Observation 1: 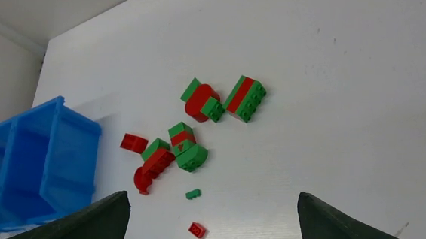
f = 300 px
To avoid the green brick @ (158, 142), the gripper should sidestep right.
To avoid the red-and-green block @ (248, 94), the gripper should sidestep left.
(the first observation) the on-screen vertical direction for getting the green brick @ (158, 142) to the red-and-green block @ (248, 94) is up
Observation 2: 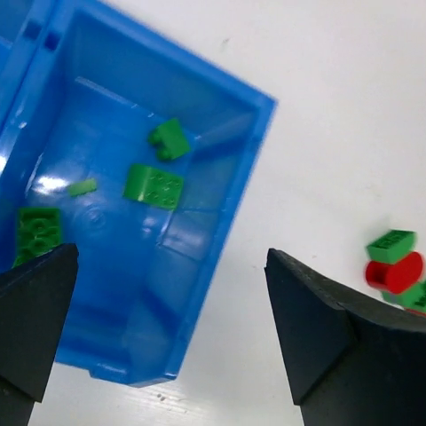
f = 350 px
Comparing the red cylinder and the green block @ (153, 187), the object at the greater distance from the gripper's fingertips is the red cylinder.
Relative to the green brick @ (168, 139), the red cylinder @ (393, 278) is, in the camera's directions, 9.9 inches to the right, 5.4 inches down and 3.8 inches forward.
